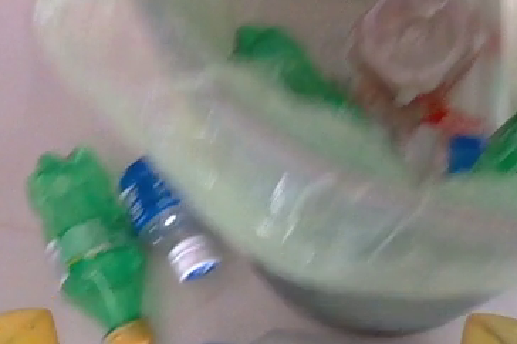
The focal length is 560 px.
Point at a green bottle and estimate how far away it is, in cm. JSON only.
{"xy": [77, 206], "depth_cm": 39.5}
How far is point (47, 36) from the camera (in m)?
0.184
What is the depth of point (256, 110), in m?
0.154
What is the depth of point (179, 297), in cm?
41.4
